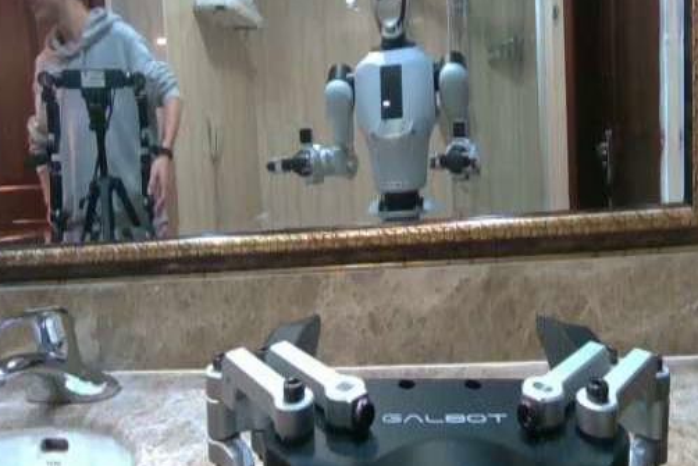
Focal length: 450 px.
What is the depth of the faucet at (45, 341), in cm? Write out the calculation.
Physical size ≈ 14.3 cm
Opposite edges: (45, 308), (45, 402)
Apparent size = 402 - 308 = 94 px
Depth = focal length × physical size / apparent size = 450 × 14.3 / 94 = 68.5 cm
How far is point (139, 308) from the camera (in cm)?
79.5
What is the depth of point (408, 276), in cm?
73.9
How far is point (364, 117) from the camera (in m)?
1.404
